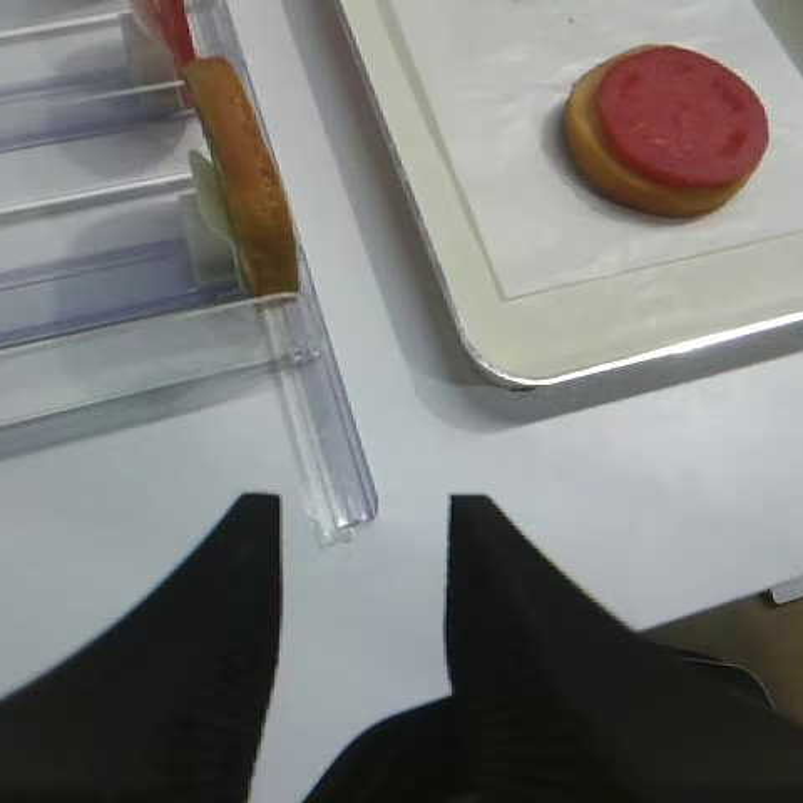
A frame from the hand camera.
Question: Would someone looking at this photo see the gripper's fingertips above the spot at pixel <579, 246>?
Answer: Nope.

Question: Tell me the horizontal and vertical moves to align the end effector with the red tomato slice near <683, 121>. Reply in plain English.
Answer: Aiming the tool tip at the red tomato slice near <683, 121> without moving forward requires 15.4 cm right and 3.4 cm up.

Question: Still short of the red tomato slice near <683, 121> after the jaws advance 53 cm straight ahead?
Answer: nope

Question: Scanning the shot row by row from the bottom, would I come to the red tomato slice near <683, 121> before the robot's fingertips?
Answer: Nope.

